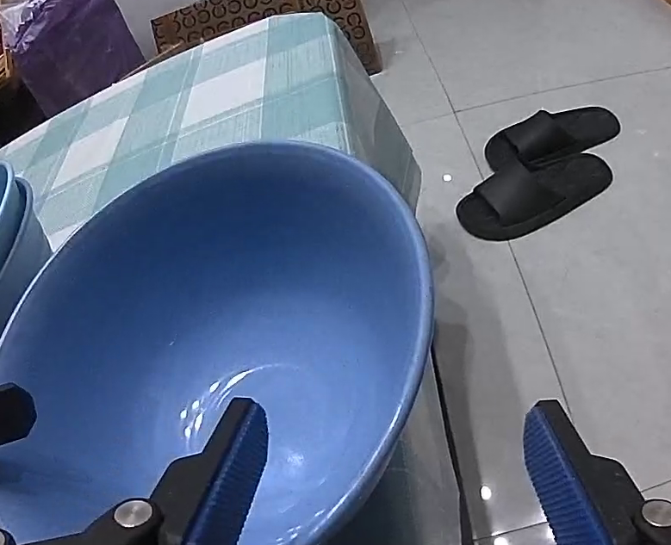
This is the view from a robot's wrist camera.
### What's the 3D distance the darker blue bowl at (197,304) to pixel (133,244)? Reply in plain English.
39 mm or so.

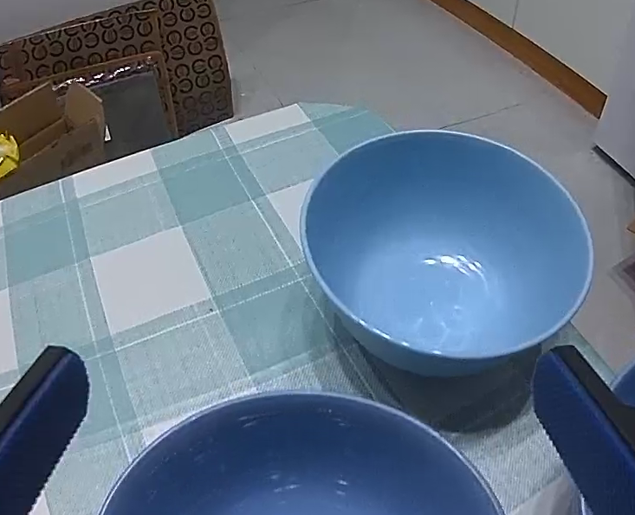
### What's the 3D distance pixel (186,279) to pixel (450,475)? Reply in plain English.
238 mm or so.

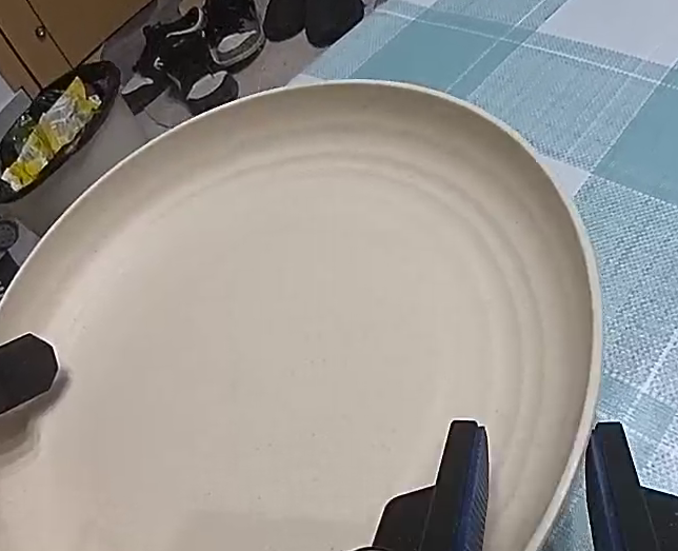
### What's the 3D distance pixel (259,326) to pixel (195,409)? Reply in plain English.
31 mm or so.

